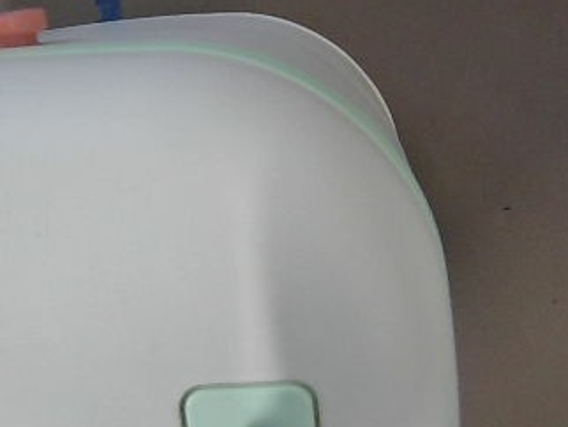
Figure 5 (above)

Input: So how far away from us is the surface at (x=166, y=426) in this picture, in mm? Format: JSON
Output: {"estimate_mm": 153}
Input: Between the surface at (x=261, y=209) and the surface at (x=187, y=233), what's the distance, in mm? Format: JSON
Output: {"estimate_mm": 14}
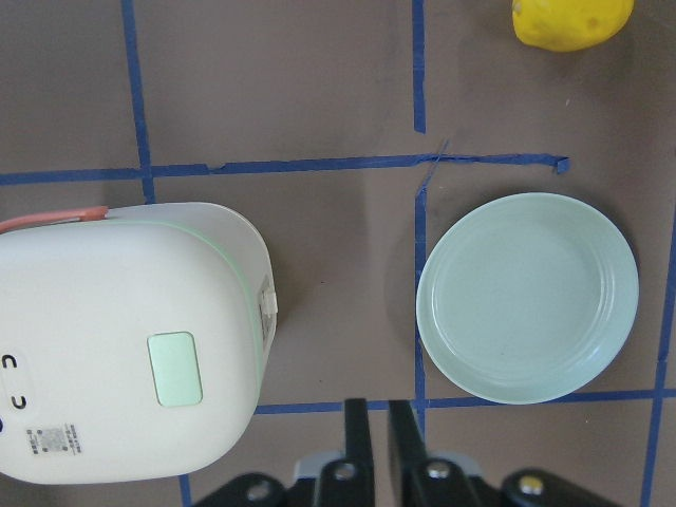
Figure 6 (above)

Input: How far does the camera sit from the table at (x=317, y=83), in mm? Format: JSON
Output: {"estimate_mm": 419}
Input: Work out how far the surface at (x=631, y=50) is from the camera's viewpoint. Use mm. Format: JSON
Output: {"estimate_mm": 413}
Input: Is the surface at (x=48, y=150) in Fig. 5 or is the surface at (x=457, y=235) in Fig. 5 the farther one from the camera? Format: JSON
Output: {"estimate": "surface at (x=457, y=235) in Fig. 5"}
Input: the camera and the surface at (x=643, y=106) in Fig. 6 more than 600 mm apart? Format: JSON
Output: {"estimate": false}
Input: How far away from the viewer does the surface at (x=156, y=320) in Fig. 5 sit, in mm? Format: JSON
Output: {"estimate_mm": 146}
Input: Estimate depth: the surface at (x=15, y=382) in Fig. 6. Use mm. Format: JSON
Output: {"estimate_mm": 277}
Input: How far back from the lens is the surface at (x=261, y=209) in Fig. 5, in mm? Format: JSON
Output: {"estimate_mm": 143}
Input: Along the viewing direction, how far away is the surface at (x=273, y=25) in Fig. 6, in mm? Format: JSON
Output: {"estimate_mm": 408}
